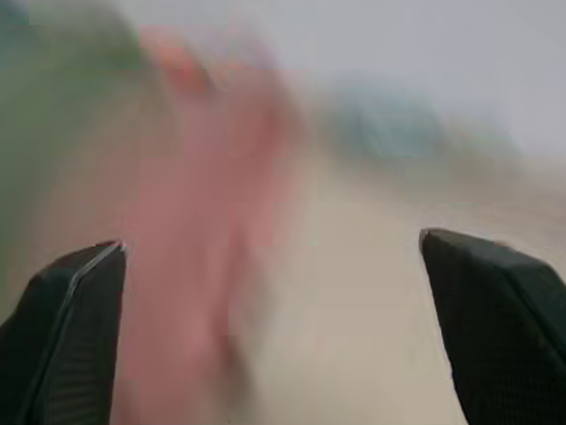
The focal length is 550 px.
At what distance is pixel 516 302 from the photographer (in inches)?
2.90

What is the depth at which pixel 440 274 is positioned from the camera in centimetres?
9.9

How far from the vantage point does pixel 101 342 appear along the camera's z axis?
0.263 feet

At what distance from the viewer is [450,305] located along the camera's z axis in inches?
3.72

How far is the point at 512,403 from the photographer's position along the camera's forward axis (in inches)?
2.91

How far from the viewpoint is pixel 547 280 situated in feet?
0.255

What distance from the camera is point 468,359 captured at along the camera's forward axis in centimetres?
8.7

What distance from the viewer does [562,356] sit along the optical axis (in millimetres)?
66

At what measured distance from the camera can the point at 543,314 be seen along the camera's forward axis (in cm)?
7.1
